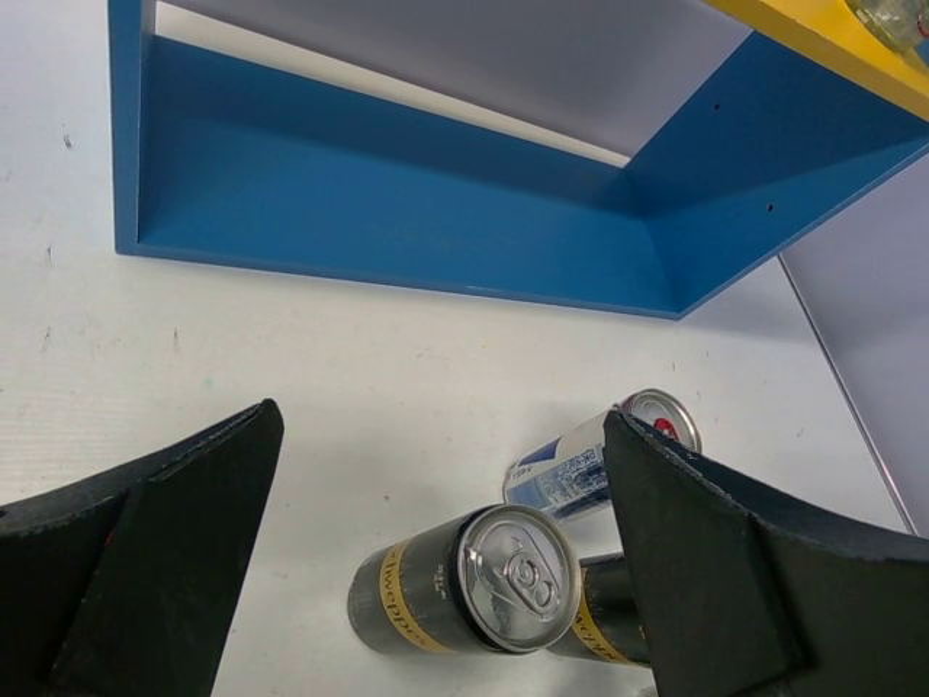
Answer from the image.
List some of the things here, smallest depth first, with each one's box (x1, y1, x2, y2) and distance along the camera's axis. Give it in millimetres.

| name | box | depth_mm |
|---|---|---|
| black beverage can | [347, 504, 581, 653] | 215 |
| black beverage can | [549, 555, 649, 667] | 285 |
| white and blue can | [504, 388, 701, 521] | 348 |
| blue shelf | [110, 0, 929, 317] | 406 |

